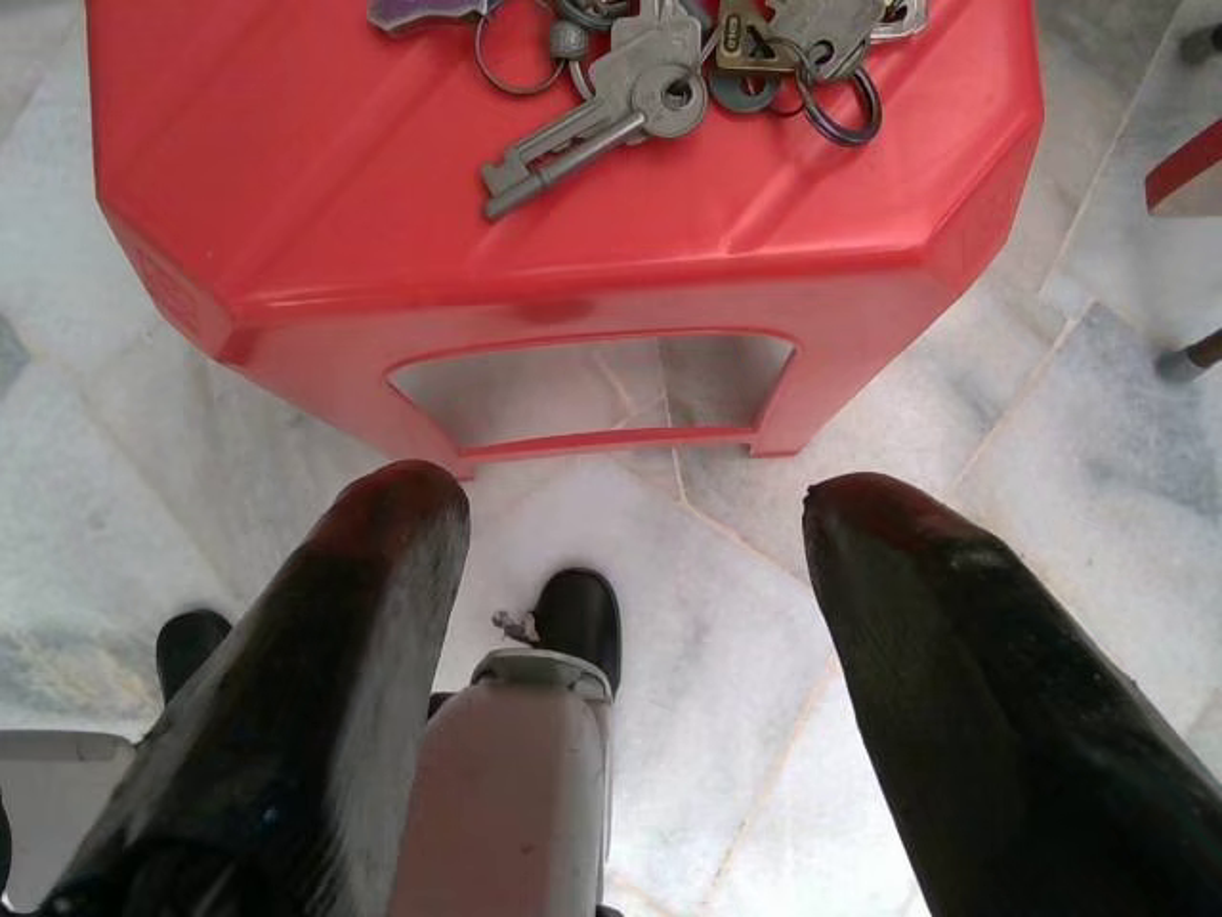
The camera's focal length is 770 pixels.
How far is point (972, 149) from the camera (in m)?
0.20
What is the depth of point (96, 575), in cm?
65.3
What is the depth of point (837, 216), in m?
0.20
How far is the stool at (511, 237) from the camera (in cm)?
21.9
